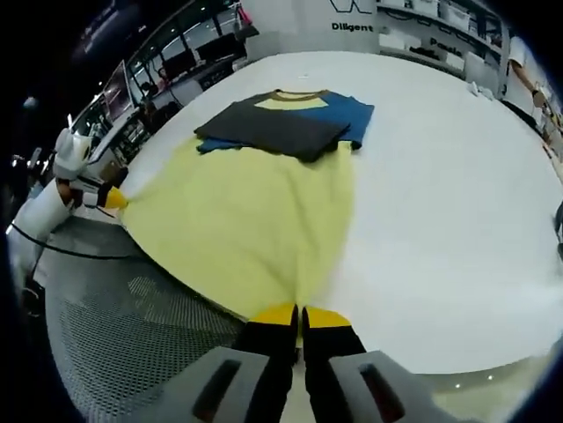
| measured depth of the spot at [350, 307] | 14 cm. |
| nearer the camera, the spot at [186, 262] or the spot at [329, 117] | The spot at [186, 262]. |
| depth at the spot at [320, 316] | 10 cm. |
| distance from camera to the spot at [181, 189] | 26 cm. |
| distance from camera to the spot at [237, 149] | 28 cm. |
